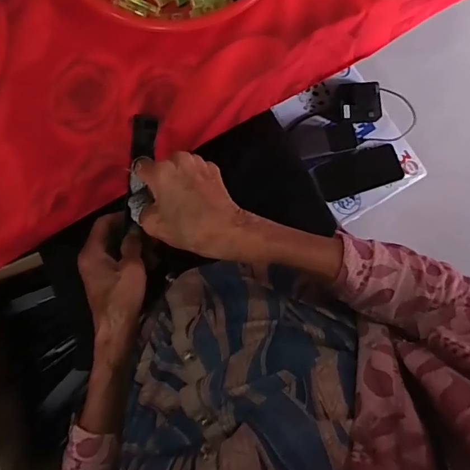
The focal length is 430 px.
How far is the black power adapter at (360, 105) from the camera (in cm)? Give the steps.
Edges: (341, 102), (381, 102)
Physical size across the line of sight ~ 7.7 cm
Apparent size = 381 - 341 = 40 px
Distance from the camera = focal length * physical size / apparent size = 430 * 7.7 / 40 = 82.8 cm
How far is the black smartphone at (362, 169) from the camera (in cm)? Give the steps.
Edges: (316, 185), (398, 157)
Physical size across the line of sight ~ 16.1 cm
Apparent size = sqrt((398 - 316)**2 + (185 - 157)**2) = 87 px
Distance from the camera = focal length * physical size / apparent size = 430 * 16.1 / 87 = 79.6 cm
